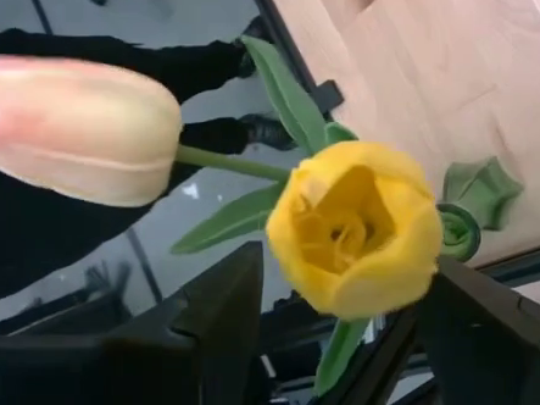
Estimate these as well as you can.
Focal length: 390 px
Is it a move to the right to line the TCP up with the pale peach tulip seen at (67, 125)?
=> no
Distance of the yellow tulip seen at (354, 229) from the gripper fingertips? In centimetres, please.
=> 4.1 cm
